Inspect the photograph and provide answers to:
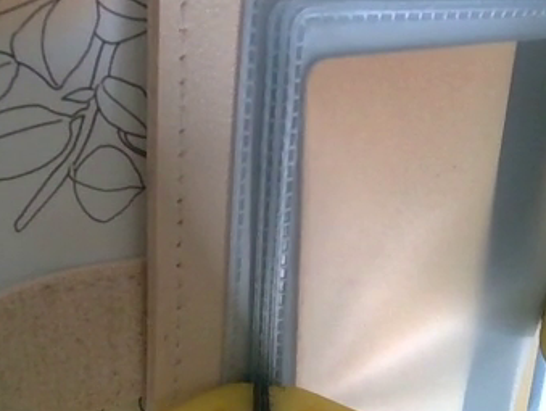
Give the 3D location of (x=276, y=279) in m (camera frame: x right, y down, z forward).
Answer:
(0.000, 0.010, 0.085)

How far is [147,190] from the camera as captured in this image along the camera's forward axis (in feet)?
0.26

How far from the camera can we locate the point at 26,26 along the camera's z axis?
2.63 inches

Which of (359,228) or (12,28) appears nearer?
(12,28)

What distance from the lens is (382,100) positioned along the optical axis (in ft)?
0.28

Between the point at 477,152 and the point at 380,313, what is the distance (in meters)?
0.03

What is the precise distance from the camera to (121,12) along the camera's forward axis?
0.07m

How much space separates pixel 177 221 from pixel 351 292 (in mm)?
29

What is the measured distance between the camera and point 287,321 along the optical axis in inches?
3.50

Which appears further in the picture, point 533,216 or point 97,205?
point 533,216

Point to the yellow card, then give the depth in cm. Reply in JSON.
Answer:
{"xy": [405, 205], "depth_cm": 9.2}

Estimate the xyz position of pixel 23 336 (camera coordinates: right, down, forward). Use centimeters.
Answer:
(-3.1, 1.6, 7.7)

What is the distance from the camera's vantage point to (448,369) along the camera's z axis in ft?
0.36

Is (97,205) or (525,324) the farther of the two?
(525,324)

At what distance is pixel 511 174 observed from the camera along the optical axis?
103mm

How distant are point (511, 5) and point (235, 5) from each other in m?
0.04

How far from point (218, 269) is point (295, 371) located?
0.072ft

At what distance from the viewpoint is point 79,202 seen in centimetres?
7.7
